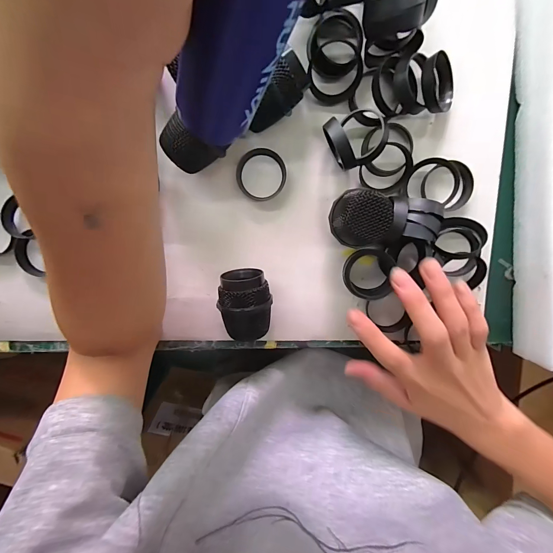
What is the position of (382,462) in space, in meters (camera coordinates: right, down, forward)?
(0.108, 0.191, 0.307)

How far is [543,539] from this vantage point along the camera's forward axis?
263 mm

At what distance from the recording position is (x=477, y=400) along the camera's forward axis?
0.25m

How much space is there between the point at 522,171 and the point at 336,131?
0.571 feet

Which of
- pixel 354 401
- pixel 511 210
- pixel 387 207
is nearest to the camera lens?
pixel 387 207

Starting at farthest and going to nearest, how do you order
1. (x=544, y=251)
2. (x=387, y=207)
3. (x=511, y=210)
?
(x=511, y=210), (x=544, y=251), (x=387, y=207)

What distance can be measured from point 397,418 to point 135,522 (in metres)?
0.32

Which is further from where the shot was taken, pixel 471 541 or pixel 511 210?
pixel 511 210

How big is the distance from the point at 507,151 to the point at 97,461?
1.314 feet

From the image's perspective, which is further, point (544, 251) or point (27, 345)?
point (27, 345)

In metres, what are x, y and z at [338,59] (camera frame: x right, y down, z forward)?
(0.053, -0.187, 0.269)

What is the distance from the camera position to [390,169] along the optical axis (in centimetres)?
27.9

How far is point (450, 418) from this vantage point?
0.27 meters

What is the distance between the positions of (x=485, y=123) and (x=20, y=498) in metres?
0.44

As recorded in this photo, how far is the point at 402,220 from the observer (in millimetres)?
249

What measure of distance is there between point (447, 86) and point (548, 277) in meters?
0.18

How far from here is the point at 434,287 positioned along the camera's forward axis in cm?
23.1

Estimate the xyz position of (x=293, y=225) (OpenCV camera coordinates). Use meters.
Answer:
(0.016, -0.048, 0.290)

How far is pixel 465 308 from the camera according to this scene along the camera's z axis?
23.7cm

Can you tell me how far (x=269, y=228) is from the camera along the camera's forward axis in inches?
11.41

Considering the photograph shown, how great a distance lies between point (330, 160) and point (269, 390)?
0.754 feet

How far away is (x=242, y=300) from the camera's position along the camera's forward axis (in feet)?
0.82

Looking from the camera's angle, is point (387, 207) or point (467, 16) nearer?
point (387, 207)
